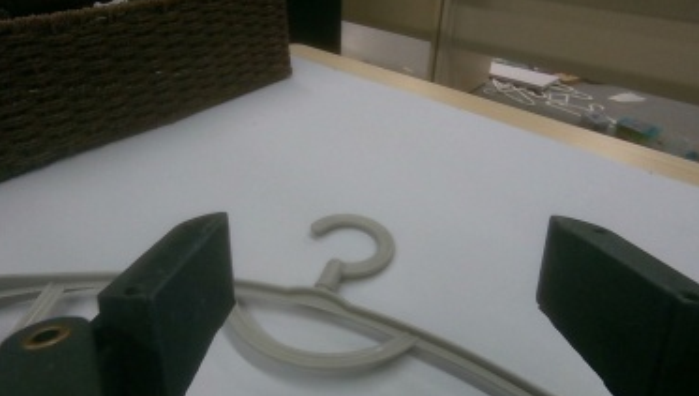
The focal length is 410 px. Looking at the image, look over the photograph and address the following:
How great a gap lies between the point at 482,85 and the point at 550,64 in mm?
763

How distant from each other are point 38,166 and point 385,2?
1926 millimetres

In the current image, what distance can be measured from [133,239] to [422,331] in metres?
0.216

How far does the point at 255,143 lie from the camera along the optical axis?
0.412 meters

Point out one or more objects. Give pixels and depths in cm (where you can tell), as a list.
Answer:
- basket (111, 70): 38.8 cm
- grey hanger (345, 344)

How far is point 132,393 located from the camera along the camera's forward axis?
0.219ft

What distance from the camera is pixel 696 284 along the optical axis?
0.224ft

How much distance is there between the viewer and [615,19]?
1.428m

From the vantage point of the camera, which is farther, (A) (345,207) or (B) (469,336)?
(A) (345,207)

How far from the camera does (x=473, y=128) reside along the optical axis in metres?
0.441

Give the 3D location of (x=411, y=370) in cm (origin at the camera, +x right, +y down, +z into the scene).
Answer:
(3.3, 9.1, 21.4)

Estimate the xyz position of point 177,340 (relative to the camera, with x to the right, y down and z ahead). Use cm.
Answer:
(-3.0, 2.5, 7.0)

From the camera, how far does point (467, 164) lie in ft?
1.258

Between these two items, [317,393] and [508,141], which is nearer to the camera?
[317,393]

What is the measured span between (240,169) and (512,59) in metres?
1.672

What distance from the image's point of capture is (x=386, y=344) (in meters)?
0.219

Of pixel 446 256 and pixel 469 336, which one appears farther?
pixel 446 256

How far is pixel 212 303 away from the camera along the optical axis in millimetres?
85
